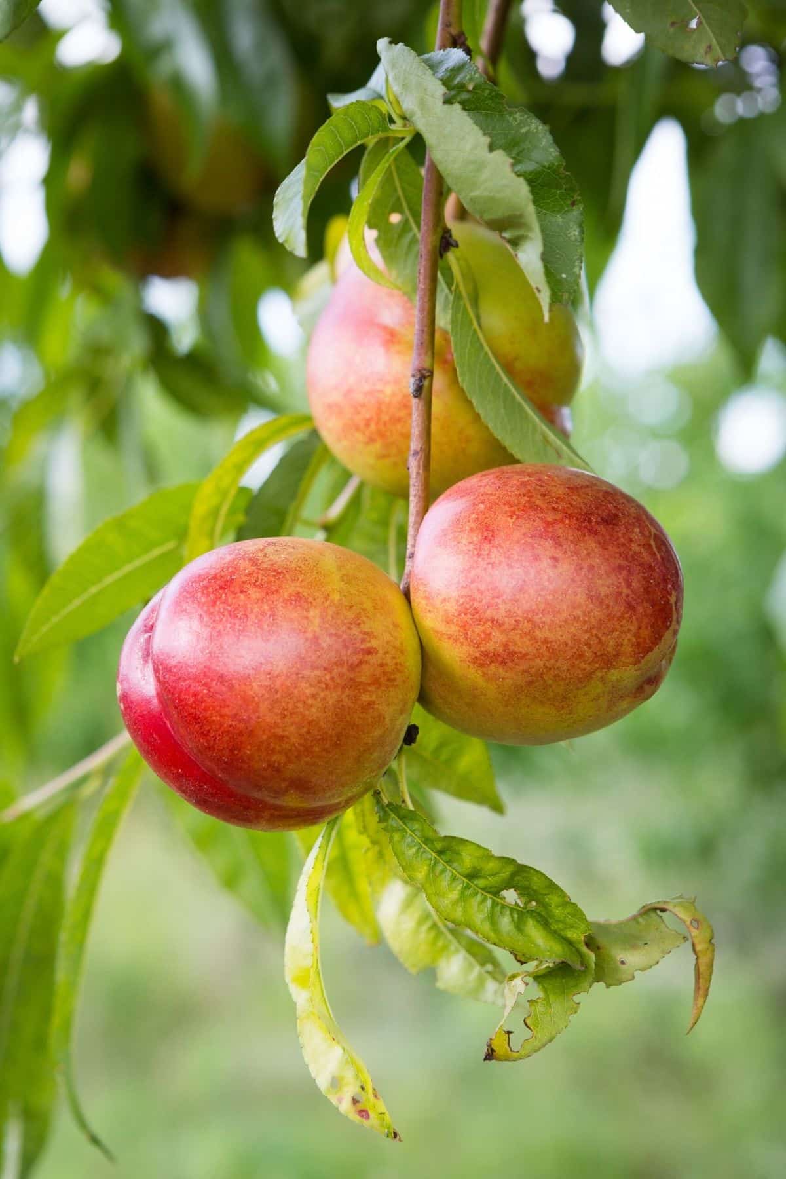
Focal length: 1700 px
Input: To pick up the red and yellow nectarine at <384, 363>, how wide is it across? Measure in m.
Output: Roughly 0.063 meters
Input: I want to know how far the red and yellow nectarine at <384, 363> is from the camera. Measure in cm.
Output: Roughly 43.3 centimeters
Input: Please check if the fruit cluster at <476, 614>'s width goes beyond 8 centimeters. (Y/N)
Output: Y
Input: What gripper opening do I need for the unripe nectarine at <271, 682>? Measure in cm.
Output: Roughly 6.3 centimeters
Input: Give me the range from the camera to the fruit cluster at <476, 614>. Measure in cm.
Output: Roughly 35.9 centimeters
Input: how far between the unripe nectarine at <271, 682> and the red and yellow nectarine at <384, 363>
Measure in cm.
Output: Roughly 11.7 centimeters
